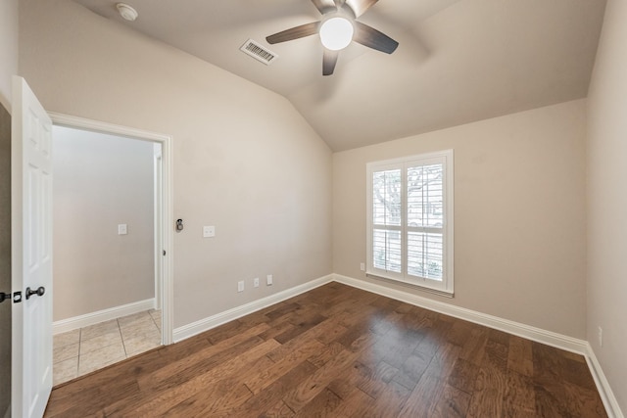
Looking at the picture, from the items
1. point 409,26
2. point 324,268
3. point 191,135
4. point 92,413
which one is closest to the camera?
point 92,413

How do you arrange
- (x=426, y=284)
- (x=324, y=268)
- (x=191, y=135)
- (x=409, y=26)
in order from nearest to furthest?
(x=409, y=26) < (x=191, y=135) < (x=426, y=284) < (x=324, y=268)

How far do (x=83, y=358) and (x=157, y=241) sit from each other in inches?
51.2

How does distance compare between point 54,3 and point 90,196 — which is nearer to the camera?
point 54,3

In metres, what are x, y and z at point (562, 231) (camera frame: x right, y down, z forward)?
(2.43, 0.22, 2.29)

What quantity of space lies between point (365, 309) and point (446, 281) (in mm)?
1085

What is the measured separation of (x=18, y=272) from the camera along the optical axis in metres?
1.19

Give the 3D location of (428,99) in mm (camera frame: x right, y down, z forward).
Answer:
(1325, -1263, 2711)

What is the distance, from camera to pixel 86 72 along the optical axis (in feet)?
6.39

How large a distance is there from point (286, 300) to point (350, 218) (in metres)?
1.67

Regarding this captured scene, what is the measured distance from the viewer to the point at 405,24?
2.07 m

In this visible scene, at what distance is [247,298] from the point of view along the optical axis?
3027 millimetres

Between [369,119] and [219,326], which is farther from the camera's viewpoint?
[369,119]

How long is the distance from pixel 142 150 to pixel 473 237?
434cm

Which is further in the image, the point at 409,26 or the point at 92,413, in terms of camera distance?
the point at 409,26

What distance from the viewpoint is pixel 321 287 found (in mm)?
3943

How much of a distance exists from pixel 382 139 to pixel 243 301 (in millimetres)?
3003

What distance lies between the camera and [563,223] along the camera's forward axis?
7.50 ft

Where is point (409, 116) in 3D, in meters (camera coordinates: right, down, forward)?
(1.23, -1.19, 3.00)

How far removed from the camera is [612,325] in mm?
1562

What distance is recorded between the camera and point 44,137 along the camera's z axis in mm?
1601

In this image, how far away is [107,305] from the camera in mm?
2867

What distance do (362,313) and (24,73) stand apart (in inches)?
150
